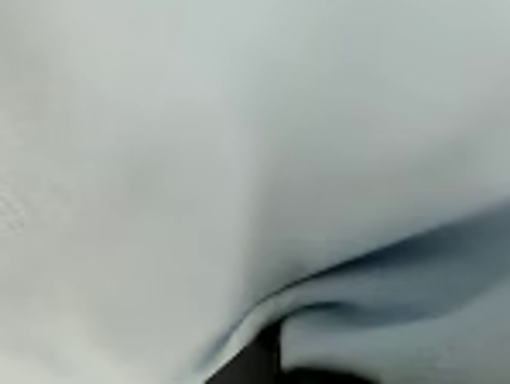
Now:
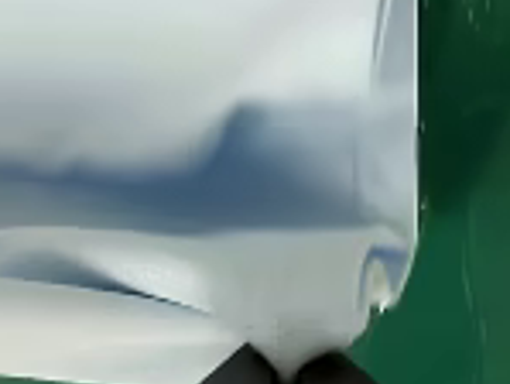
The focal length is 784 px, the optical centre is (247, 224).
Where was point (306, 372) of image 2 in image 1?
on the gripper
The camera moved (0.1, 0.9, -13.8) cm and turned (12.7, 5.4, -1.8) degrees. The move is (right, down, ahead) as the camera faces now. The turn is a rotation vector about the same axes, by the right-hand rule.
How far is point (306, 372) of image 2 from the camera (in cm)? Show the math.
In image 1: it moves with the camera, so can't triangulate
Depth ≈ 14.1 cm
